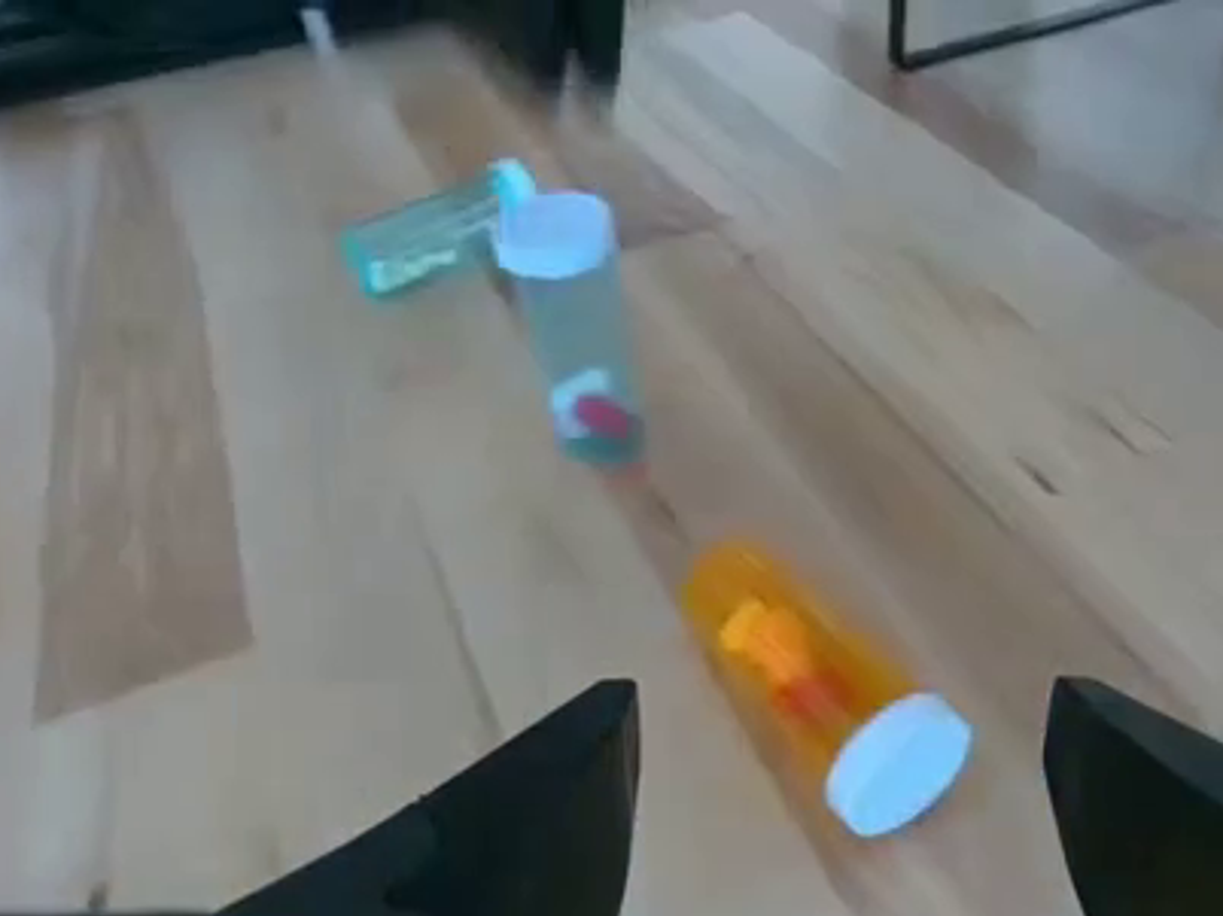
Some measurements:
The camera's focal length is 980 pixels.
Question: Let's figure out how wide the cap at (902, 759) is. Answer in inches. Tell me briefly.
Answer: Around 1.0 inches across.

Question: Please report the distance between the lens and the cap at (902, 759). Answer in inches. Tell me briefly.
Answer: About 6.5 inches.

